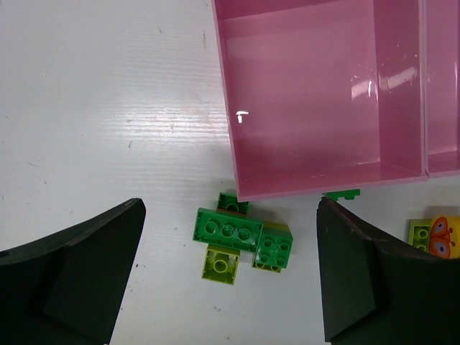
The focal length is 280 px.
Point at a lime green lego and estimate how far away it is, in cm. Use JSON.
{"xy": [221, 261], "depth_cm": 27.7}
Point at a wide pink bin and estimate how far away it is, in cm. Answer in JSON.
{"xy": [321, 75], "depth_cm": 27.6}
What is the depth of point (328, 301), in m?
0.11
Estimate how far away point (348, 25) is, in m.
0.27
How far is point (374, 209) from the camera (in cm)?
29.8
